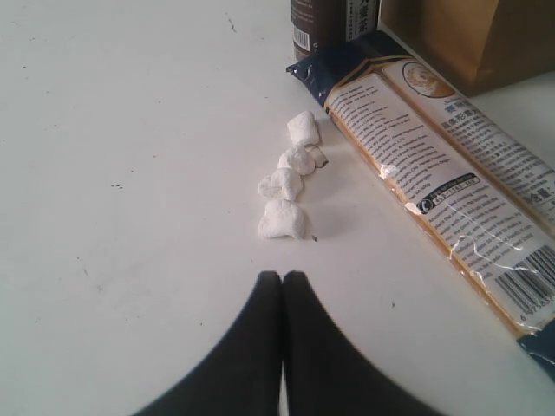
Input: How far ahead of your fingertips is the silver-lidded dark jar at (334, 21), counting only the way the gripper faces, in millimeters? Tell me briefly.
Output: 257 mm.
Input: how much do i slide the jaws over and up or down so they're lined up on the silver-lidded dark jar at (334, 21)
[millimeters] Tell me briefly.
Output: Jog 43 mm to the right and 77 mm up.
